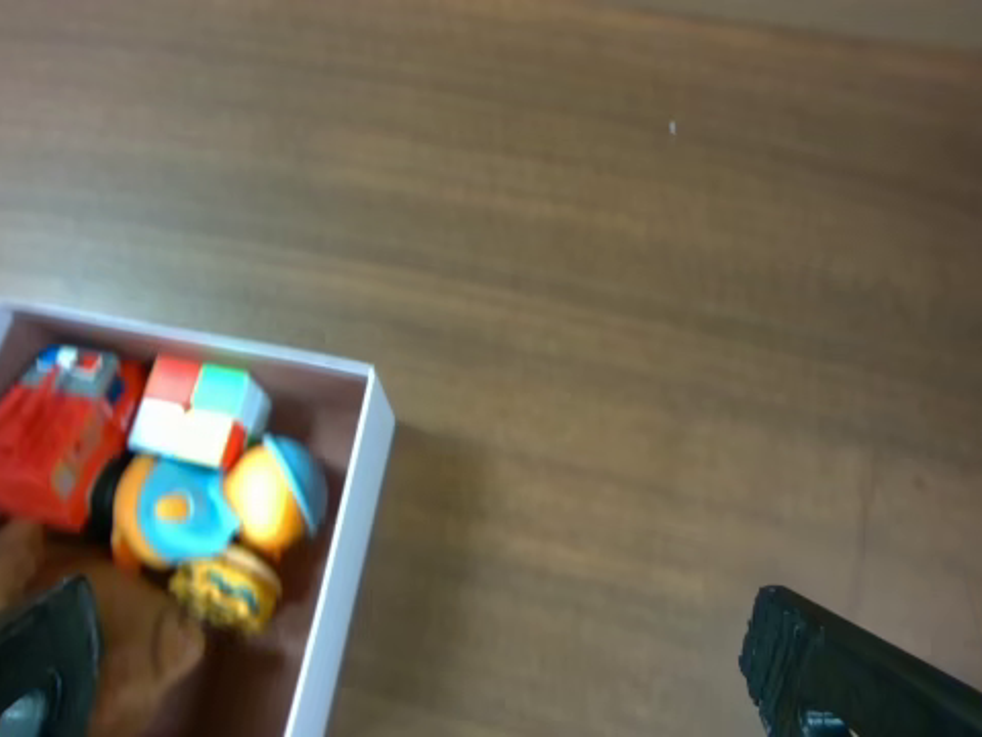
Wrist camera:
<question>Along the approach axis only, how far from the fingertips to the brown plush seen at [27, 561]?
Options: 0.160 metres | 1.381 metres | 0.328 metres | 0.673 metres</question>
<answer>0.160 metres</answer>
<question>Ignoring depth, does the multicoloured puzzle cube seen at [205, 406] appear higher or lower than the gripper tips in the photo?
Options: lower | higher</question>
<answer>higher</answer>
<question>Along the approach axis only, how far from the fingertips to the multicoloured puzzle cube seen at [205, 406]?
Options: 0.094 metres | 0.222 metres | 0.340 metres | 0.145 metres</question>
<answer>0.222 metres</answer>
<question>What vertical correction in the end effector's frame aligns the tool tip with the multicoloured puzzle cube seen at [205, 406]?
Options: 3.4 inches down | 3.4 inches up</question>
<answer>3.4 inches down</answer>
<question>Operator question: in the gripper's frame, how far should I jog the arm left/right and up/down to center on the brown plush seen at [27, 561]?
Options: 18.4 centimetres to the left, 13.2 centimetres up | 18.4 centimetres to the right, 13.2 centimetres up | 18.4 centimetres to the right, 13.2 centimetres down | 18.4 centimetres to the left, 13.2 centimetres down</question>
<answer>18.4 centimetres to the left, 13.2 centimetres down</answer>
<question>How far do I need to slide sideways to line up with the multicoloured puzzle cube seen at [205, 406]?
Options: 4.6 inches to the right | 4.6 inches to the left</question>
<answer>4.6 inches to the left</answer>
